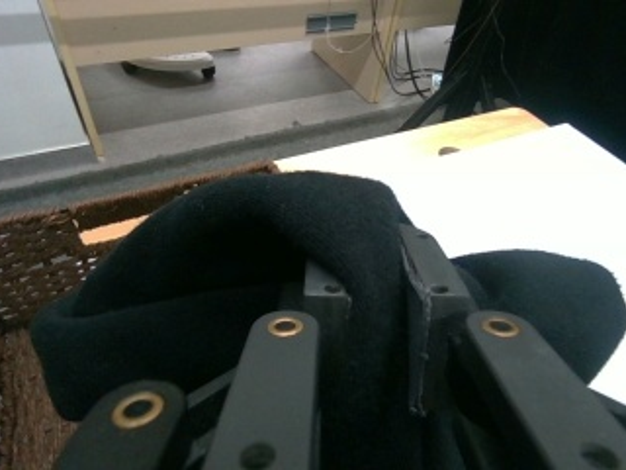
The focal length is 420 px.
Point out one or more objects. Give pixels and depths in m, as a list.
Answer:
- cloth [302, 245]: 0.093 m

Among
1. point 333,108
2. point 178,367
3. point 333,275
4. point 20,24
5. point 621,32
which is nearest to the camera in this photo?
point 333,275

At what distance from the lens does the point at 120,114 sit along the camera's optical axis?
5.426 feet

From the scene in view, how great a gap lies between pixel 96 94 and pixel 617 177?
1795mm

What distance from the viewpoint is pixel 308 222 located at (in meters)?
0.09

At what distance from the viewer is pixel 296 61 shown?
7.023 ft

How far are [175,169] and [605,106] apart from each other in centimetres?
149.6

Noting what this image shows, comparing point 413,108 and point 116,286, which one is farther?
point 413,108

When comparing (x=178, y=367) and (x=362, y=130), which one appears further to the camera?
(x=362, y=130)

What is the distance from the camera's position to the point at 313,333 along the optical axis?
69mm

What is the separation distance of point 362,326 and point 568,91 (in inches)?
71.02

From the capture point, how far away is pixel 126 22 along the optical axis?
49.53 inches

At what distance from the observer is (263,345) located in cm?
6.6

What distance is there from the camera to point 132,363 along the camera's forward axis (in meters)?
0.11

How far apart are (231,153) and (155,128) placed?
326 millimetres

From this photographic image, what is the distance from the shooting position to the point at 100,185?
1.37 metres

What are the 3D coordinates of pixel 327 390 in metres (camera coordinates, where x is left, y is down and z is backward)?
(-0.003, 0.030, -0.082)

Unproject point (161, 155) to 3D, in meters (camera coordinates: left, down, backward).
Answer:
(0.535, -0.280, -1.506)
